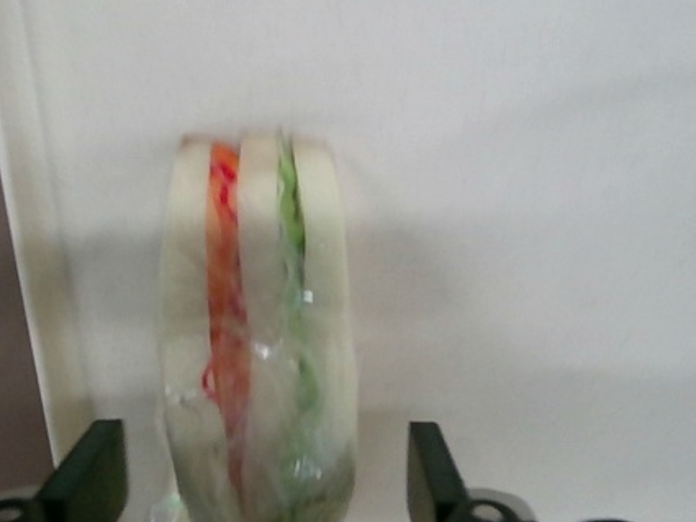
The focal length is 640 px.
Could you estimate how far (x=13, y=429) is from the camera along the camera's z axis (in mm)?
229

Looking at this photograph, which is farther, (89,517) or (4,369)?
(4,369)

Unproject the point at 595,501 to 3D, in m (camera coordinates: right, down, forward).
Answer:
(0.083, 0.081, 0.220)

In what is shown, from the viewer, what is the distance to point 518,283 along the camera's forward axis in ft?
0.673

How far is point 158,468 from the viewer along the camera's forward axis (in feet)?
0.733

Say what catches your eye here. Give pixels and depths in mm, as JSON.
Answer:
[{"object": "tray", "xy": [575, 85], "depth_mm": 191}, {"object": "sandwich", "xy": [254, 328], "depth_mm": 161}]

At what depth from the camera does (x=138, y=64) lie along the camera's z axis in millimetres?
195

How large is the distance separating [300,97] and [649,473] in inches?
6.62

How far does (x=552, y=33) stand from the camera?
188 millimetres

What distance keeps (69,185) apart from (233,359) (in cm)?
9.3

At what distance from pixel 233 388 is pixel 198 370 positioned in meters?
0.010

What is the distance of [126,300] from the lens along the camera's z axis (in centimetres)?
21.2

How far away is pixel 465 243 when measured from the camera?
0.203 metres

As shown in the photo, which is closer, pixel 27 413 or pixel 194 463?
pixel 194 463

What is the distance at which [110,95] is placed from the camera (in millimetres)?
198

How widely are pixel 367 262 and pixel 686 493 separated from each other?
13.1 centimetres

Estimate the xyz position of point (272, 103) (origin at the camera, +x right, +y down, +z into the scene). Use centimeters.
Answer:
(-2.4, -4.9, 19.6)

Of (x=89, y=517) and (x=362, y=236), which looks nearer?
(x=89, y=517)
